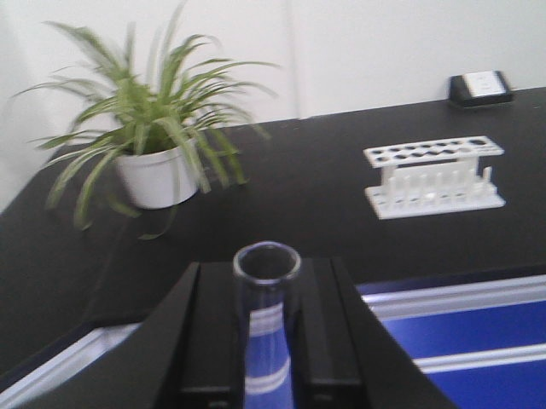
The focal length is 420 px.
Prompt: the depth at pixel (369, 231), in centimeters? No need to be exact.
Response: 72

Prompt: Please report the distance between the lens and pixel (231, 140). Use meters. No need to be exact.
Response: 1.15

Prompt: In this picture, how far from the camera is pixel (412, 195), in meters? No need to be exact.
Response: 0.77

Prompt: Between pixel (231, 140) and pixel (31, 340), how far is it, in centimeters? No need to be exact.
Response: 70

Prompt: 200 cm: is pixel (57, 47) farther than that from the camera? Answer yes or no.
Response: No

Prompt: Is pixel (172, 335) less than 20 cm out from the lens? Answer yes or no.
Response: Yes

